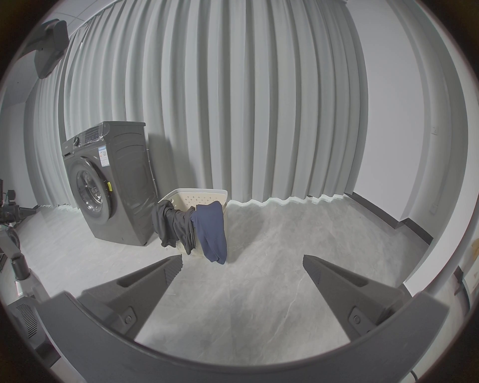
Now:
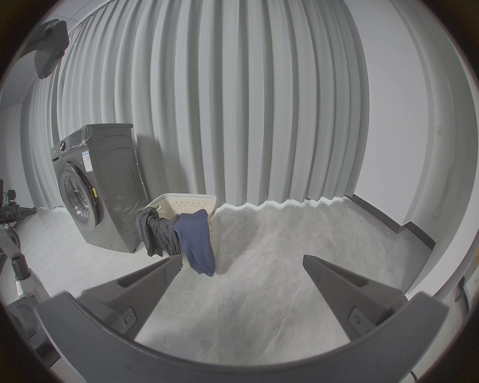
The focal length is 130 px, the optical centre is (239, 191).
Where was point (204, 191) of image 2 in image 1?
[213, 188]
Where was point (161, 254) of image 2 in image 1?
[174, 245]
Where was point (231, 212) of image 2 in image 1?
[237, 207]
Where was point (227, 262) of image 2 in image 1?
[236, 252]
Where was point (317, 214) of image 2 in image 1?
[318, 210]
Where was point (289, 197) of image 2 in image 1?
[291, 194]
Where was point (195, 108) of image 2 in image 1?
[205, 109]
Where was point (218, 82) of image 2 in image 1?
[227, 85]
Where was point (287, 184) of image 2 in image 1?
[290, 182]
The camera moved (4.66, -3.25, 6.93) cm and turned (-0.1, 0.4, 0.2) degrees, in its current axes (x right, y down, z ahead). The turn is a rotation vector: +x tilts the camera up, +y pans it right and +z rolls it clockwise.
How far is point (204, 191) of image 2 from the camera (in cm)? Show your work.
Same point in image 1: (213, 188)
Lens distortion: small
With the camera's turn undone = (213, 188) rotated by (0.1, -0.4, -0.2) degrees = (212, 188)
Shift in x = 212 − 204 = 8 px, too small to triangulate
Estimated depth ≈ 118.7 cm
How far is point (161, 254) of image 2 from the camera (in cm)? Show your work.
Same point in image 1: (174, 245)
Lens distortion: too large to triangulate
Estimated depth ≈ 60.8 cm
